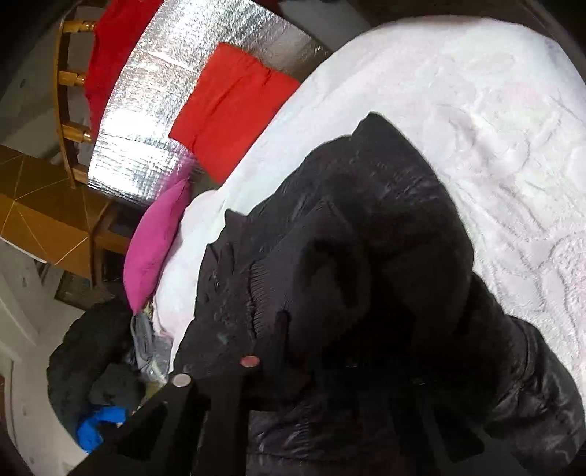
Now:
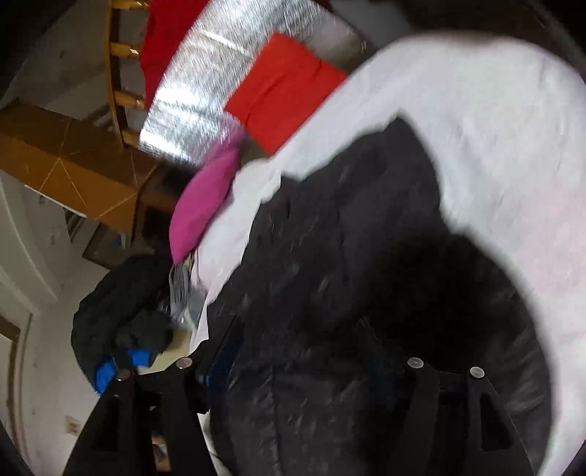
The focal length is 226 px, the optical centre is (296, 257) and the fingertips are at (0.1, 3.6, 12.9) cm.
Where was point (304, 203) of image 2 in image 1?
[250, 247]
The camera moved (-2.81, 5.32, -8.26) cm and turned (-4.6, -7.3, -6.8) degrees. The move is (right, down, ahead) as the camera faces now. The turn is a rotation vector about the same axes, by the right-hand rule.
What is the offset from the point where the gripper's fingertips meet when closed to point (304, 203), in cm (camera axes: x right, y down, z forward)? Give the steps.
Match in image 1: (250, 247)
Lens distortion: too large to triangulate
Estimated depth ≈ 34.4 cm
Right of the camera ≈ 1.1 cm
Down from the camera ≈ -8.5 cm
Offset = (right, down, depth) - fingertips = (1.1, -8.5, 34.4) - (0.1, 3.6, 12.9) = (1.0, -12.1, 21.5) cm
Would closing now pinch that exact spot? no
